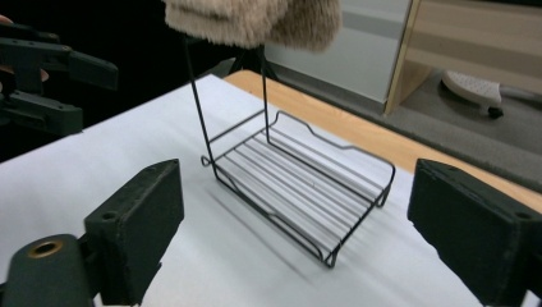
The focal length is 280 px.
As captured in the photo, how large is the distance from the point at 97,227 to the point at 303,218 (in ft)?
0.96

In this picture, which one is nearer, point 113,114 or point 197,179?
point 197,179

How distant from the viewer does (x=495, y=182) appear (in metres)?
0.38

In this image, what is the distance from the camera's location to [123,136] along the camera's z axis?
47.5cm

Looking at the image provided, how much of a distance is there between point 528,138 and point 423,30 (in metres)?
0.74

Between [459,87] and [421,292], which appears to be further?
[459,87]

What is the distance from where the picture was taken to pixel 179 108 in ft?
1.76

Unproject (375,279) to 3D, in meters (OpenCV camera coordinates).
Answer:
(0.106, 0.126, 0.278)

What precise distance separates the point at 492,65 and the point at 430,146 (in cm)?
40.6

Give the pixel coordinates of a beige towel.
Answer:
(256,19)

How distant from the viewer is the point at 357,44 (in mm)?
1424

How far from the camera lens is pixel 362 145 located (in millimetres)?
457

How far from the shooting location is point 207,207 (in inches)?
13.92

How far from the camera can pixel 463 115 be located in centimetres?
148.9

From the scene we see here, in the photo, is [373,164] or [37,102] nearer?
[37,102]

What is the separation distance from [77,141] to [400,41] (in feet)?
4.39

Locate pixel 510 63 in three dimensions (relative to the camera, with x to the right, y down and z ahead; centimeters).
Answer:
(92.7, -35.0, 106.0)

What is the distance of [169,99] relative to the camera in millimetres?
562
